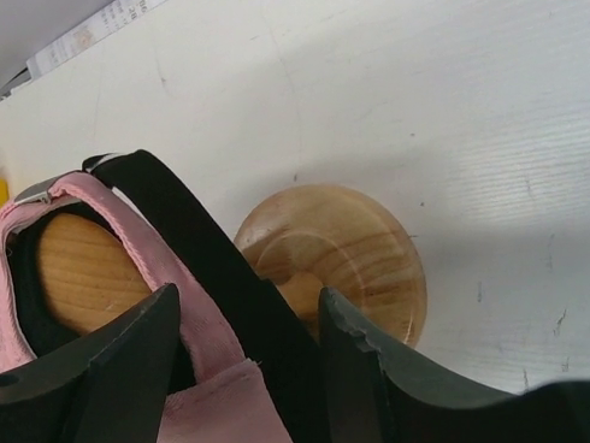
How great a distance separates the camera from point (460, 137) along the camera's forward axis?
0.972ft

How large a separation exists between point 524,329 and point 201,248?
214 millimetres

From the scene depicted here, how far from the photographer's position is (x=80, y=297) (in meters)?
0.151

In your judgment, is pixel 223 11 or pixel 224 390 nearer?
pixel 224 390

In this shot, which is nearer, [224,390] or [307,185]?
[224,390]

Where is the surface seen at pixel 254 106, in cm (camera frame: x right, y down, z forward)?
(-3.2, -9.1, 37.7)

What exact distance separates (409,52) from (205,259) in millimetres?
218

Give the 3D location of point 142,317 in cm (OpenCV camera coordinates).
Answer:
(-3.6, 2.3, 10.9)

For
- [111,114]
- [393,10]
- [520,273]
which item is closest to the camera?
[520,273]

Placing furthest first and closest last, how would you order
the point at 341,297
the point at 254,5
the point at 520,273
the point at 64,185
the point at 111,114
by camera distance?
1. the point at 111,114
2. the point at 254,5
3. the point at 520,273
4. the point at 64,185
5. the point at 341,297

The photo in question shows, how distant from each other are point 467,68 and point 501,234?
0.102 meters

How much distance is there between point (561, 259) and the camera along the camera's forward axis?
27.1 cm

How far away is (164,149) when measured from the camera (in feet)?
1.423

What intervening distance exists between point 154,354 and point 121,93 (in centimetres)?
40.6

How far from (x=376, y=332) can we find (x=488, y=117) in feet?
0.735

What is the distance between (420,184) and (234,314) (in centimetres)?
19.2

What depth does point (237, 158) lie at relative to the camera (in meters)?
0.389

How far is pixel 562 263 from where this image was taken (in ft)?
0.889

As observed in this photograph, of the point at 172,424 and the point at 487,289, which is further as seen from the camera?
the point at 487,289

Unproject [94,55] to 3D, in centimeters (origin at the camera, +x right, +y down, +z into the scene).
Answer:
(-20.7, -17.1, 48.1)

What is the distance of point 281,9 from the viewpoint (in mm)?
359

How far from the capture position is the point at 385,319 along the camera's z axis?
0.307 meters

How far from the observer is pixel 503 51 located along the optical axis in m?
0.281
